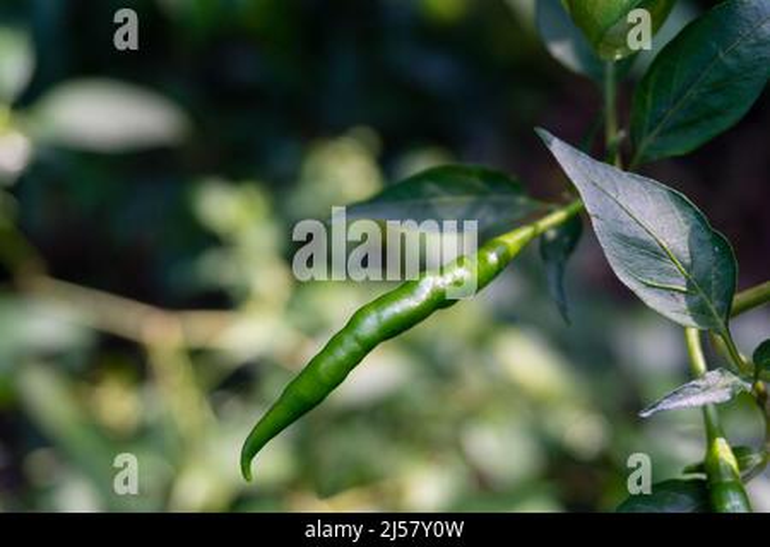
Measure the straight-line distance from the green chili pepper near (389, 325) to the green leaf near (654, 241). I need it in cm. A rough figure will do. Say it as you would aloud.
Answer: Six centimetres.
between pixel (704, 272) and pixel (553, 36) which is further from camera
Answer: Pixel (553, 36).
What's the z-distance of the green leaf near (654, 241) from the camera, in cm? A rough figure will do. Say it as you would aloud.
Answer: Thirty-three centimetres.
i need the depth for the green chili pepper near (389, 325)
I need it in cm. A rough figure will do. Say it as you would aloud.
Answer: Thirty-three centimetres.
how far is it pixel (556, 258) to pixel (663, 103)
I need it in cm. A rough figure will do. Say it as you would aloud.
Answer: Five centimetres.
